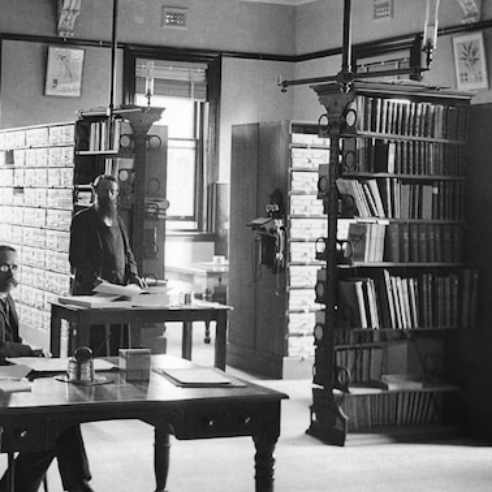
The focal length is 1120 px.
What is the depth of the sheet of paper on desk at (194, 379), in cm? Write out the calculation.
Edges: (160, 372), (237, 384)
Actual size ≈ 31.1 cm
Apparent size = √((237 - 160)² + (384 - 372)²) = 78 px
Depth = focal length × actual size / apparent size = 1120 × 31.1 / 78 = 446.6 cm
